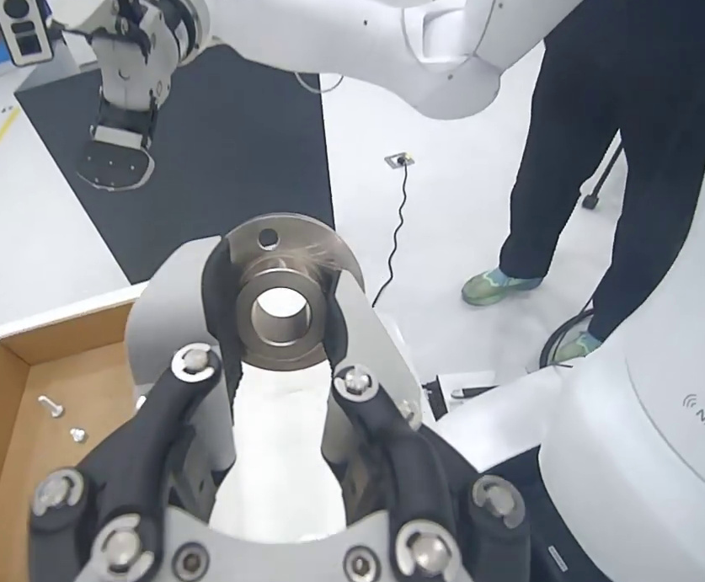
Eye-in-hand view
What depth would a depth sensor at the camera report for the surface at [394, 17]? Roughly 438 millimetres
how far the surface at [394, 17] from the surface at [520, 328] Roughly 1173 millimetres
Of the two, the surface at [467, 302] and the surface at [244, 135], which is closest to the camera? The surface at [244, 135]
